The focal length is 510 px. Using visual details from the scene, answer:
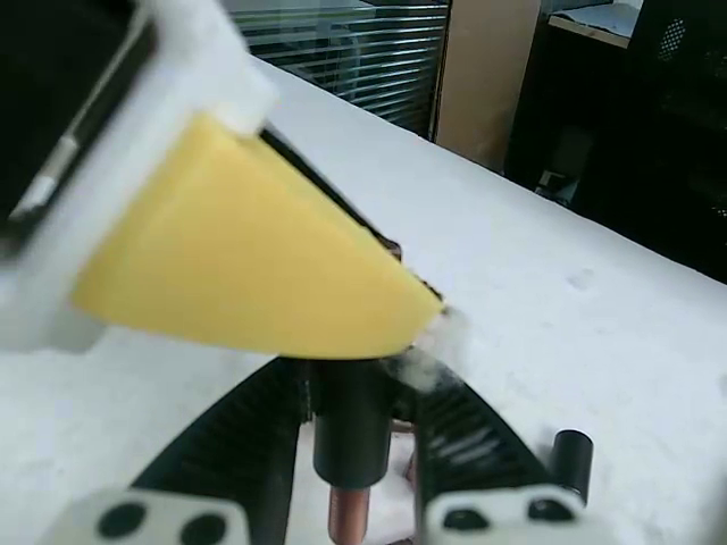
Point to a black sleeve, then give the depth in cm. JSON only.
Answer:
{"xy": [353, 449], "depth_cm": 12.4}

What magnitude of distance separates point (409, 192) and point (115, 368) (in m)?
0.25

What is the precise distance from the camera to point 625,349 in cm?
30.4

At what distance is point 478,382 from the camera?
0.27m

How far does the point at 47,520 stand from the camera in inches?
7.15

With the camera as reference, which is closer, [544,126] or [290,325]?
[290,325]

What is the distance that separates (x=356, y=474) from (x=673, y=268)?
0.34m

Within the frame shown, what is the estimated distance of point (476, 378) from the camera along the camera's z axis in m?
0.27

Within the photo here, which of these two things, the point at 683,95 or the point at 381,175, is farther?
the point at 683,95

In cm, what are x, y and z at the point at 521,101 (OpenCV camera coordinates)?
(44.5, -52.0, 155.8)

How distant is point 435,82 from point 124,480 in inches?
44.88

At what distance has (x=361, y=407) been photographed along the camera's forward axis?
118 mm

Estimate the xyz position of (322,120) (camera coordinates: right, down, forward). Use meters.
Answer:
(-0.051, -0.145, 0.489)

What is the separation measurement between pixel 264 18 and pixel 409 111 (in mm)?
440

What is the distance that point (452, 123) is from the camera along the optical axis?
1289 millimetres

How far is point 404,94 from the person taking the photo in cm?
124.6

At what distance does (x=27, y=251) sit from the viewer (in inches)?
2.31

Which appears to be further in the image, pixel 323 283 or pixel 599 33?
pixel 599 33
